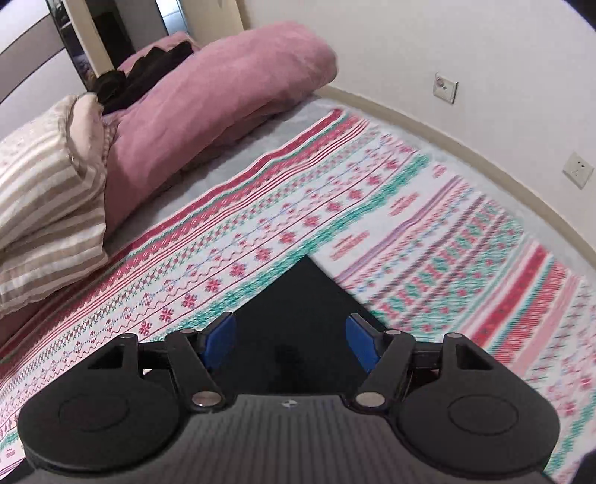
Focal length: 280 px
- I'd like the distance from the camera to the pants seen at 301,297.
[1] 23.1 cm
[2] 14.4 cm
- [1]
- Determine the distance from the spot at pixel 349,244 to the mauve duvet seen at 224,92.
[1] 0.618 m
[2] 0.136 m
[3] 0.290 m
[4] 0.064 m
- [3]
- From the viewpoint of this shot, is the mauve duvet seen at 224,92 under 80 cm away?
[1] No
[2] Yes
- [2]
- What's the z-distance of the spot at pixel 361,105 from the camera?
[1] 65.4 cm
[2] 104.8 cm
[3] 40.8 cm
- [2]
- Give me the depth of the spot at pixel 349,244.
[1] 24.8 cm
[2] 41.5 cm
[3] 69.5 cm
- [1]
